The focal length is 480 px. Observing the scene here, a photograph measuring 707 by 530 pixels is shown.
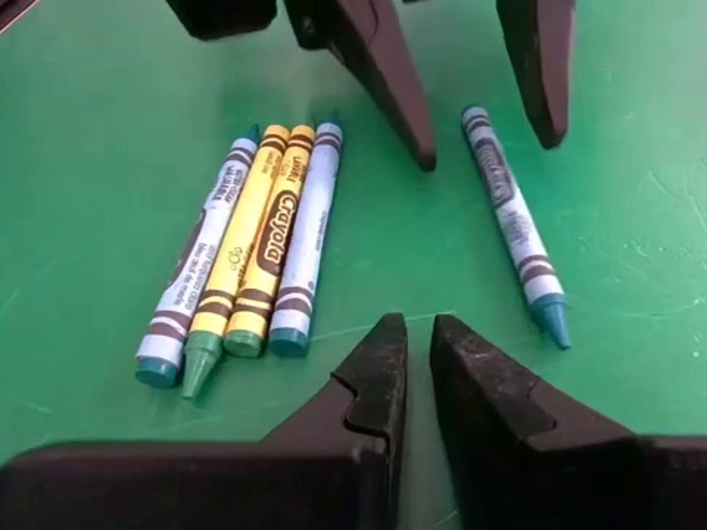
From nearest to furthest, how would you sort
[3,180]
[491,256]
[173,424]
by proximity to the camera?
[173,424] < [491,256] < [3,180]

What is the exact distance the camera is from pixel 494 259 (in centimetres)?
12.6

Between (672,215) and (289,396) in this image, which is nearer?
(289,396)

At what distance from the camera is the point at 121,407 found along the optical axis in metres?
0.105

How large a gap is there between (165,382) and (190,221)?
0.170ft

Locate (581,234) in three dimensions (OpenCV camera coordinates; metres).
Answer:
(0.064, -0.008, 0.130)

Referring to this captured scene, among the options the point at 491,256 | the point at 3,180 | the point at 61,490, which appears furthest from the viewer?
the point at 3,180

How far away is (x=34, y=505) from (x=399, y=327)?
0.070m

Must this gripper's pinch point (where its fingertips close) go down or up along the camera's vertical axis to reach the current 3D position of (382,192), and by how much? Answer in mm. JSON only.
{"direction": "up", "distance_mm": 40}

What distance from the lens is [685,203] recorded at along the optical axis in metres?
0.135

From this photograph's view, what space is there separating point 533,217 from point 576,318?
0.115ft

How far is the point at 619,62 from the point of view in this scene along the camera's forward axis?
0.189 meters

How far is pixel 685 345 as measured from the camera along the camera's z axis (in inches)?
4.17

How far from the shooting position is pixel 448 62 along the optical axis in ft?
0.636

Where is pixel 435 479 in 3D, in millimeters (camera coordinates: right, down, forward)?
(16, 41, 91)

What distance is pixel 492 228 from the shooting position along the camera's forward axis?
5.23 inches

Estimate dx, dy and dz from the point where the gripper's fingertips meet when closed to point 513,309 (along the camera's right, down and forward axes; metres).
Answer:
(0.021, -0.007, 0.007)

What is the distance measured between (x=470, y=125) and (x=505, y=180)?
1.17 inches

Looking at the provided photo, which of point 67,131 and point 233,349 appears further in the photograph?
point 67,131

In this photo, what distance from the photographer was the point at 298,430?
2.39 inches

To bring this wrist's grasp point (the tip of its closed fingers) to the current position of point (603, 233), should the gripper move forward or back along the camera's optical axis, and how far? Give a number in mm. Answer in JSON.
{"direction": "forward", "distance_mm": 21}

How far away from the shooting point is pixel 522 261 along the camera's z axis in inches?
4.60

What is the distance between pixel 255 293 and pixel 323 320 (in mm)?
17

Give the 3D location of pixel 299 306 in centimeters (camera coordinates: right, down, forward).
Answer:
(-1.2, 0.9, 11.0)

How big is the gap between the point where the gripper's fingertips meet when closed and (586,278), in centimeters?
4.6

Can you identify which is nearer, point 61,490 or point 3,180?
point 61,490

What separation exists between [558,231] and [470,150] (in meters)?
0.042
